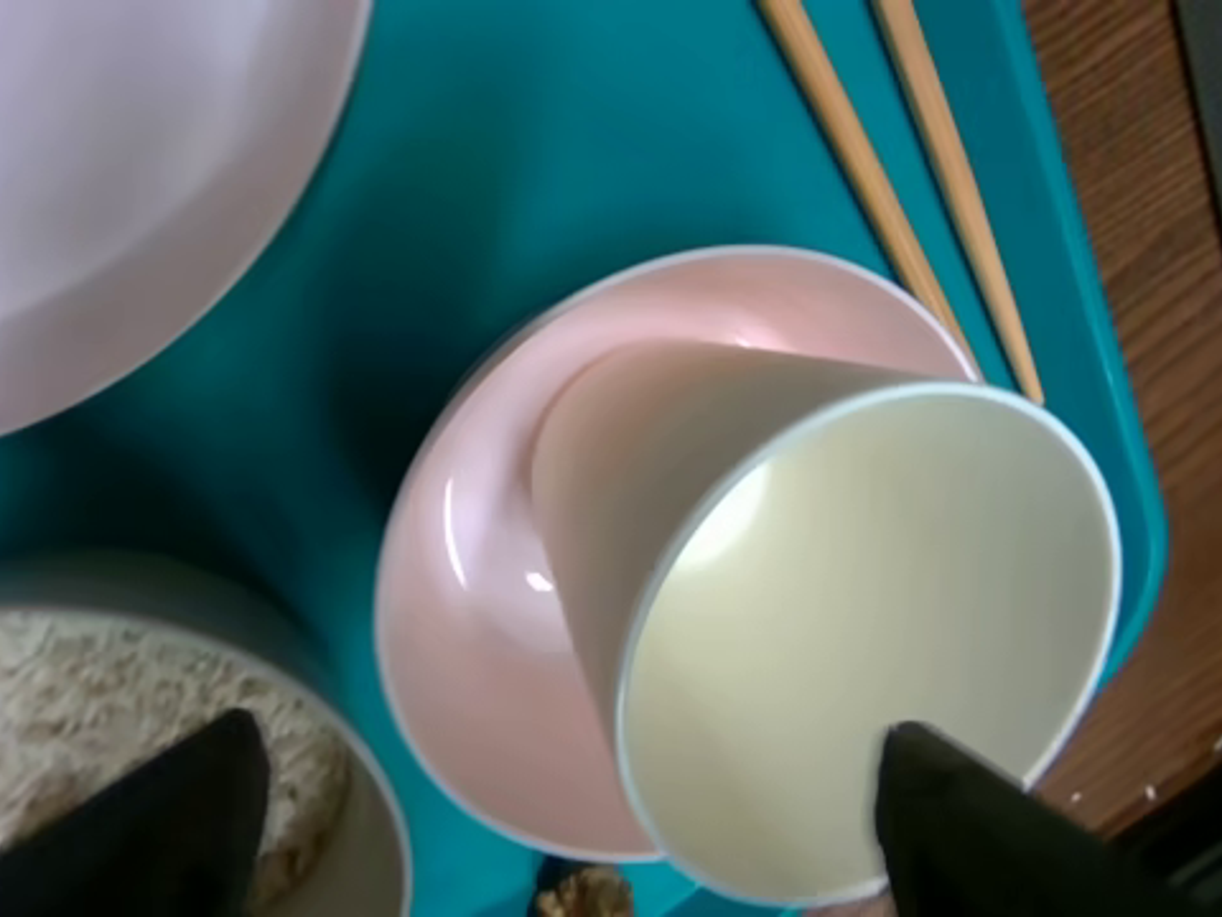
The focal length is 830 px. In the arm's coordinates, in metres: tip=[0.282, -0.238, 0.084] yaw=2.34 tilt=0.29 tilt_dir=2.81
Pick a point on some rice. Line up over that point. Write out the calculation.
Rice: at (8, 704)
Going straight down, the gripper lands at: (468, 502)
Offset right in the image ≈ -0.089 m
Offset up in the image ≈ -0.033 m
Image right, in the arm's axes = (cos(yaw), sin(yaw)) = (cos(2.34), sin(2.34)) = (-0.696, 0.718)
Image up, in the arm's axes = (-sin(yaw), cos(yaw)) = (-0.718, -0.696)
Move = offset right × image right + offset up × image up = -0.089 × (-0.696, 0.718) + (-0.033) × (-0.718, -0.696) = (0.086, -0.041) m
New position = tip + move = (0.282, -0.238) + (0.086, -0.041) = (0.368, -0.279) m
Distance to move = √(0.086² + (-0.041)²) = 0.095 m
Already lined up (within 0.02 m)? 0.095 ≥ 0.02, so no
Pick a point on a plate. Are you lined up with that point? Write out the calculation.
Plate: at (39, 161)
Going straight down, the gripper lands at: (468, 502)
Offset right in the image ≈ -0.068 m
Offset up in the image ≈ 0.065 m
Image right, in the arm's axes = (cos(yaw), sin(yaw)) = (cos(2.34), sin(2.34)) = (-0.696, 0.718)
Image up, in the arm's axes = (-sin(yaw), cos(yaw)) = (-0.718, -0.696)
Move = offset right × image right + offset up × image up = -0.068 × (-0.696, 0.718) + 0.065 × (-0.718, -0.696) = (0.001, -0.094) m
New position = tip + move = (0.282, -0.238) + (0.001, -0.094) = (0.283, -0.332) m
Distance to move = √(0.001² + (-0.094)²) = 0.094 m
Lined up (within 0.02 m)? 0.094 ≥ 0.02, so no
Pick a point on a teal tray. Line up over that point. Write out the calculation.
Teal tray: at (581, 138)
Going straight down, the gripper lands at: (468, 502)
Offset right in the image ≈ 0.025 m
Offset up in the image ≈ 0.070 m
Image right, in the arm's axes = (cos(yaw), sin(yaw)) = (cos(2.34), sin(2.34)) = (-0.696, 0.718)
Image up, in the arm's axes = (-sin(yaw), cos(yaw)) = (-0.718, -0.696)
Move = offset right × image right + offset up × image up = 0.025 × (-0.696, 0.718) + 0.070 × (-0.718, -0.696) = (-0.068, -0.031) m
New position = tip + move = (0.282, -0.238) + (-0.068, -0.031) = (0.214, -0.269) m
Distance to move = √((-0.068)² + (-0.031)²) = 0.075 m
Already lined up (within 0.02 m)? 0.075 ≥ 0.02, so no
